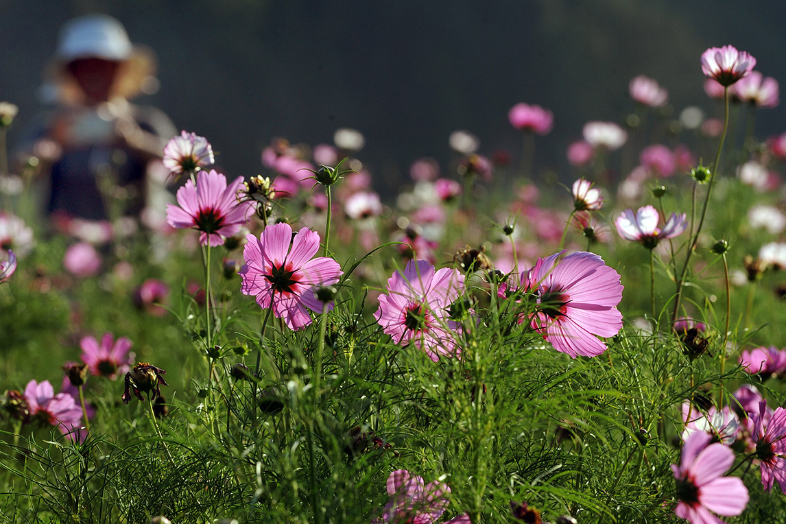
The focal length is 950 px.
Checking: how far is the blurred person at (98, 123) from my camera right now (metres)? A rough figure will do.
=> 2.84
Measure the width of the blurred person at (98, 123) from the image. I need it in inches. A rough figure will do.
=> 17
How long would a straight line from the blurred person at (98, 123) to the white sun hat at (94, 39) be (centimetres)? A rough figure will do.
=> 29
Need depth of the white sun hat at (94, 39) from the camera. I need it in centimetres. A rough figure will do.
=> 293
